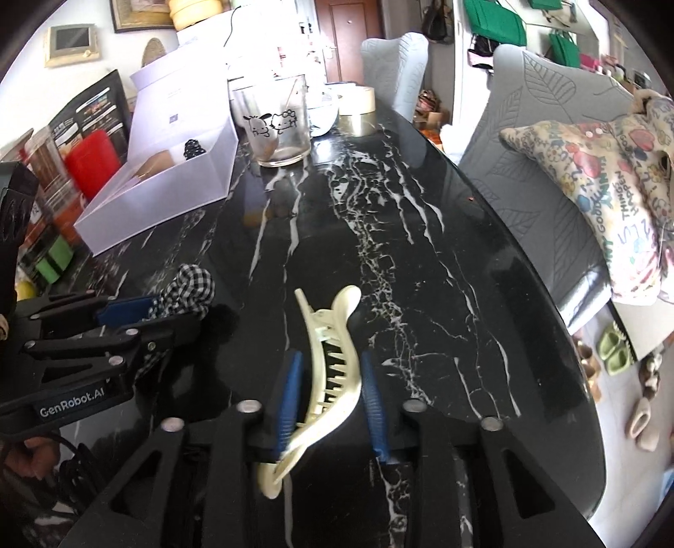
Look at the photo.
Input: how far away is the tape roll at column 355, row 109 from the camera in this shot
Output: Approx. 16.2in.
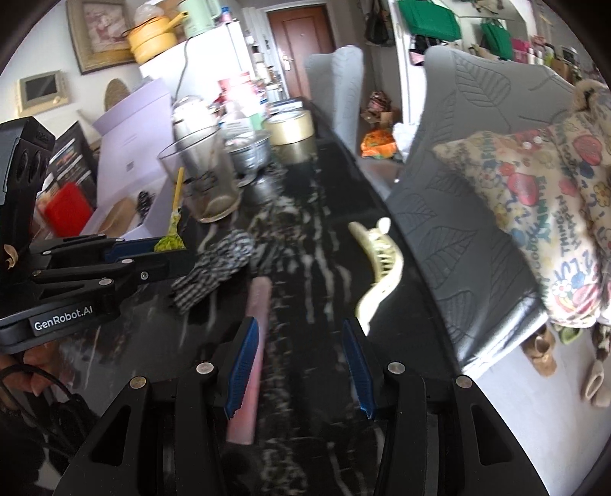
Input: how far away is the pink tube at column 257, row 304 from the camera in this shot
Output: Approx. 7.2in.
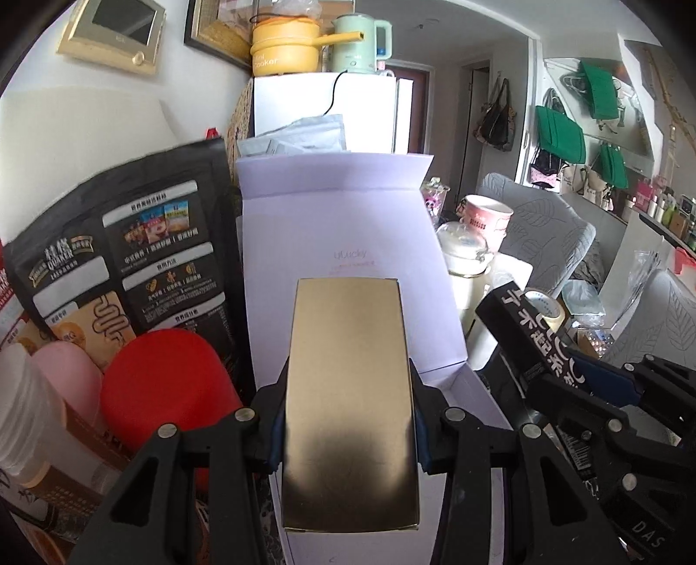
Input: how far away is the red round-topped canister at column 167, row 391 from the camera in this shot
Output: Approx. 4.9in.
